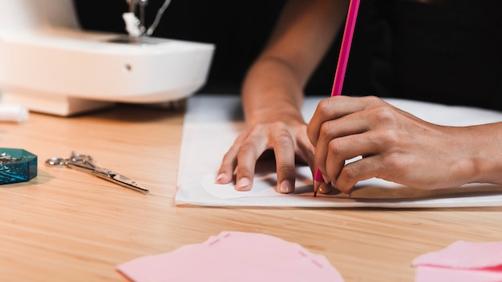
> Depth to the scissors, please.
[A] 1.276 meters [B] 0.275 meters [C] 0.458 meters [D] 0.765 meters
[D]
